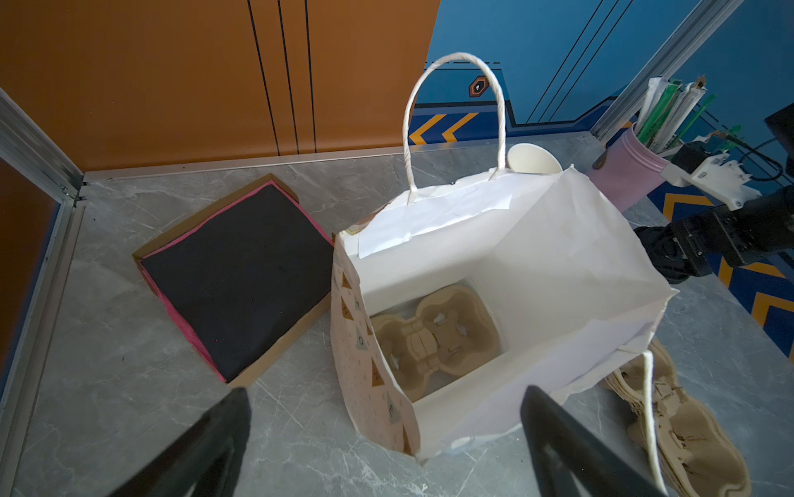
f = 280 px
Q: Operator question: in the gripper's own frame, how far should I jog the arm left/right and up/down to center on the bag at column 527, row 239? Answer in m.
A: Right 0.150 m and down 0.042 m
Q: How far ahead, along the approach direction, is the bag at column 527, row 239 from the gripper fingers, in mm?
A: Approx. 206 mm
